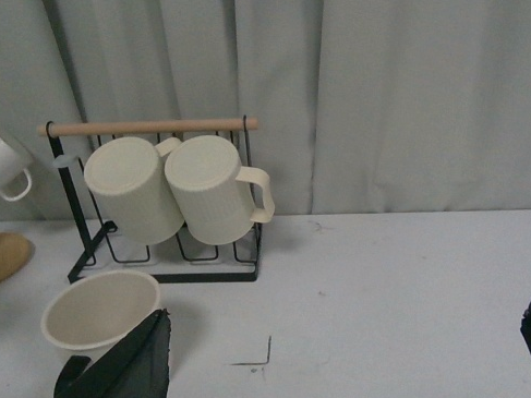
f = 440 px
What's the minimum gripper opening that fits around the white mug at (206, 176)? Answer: Around 0.088 m across.
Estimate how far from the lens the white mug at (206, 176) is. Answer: Depth: 0.417 m.
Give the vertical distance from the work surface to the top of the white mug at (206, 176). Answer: It reaches 0.168 m.
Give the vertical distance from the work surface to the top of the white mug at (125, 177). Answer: It reaches 0.170 m.
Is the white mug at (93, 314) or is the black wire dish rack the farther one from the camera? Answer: The black wire dish rack, by depth.
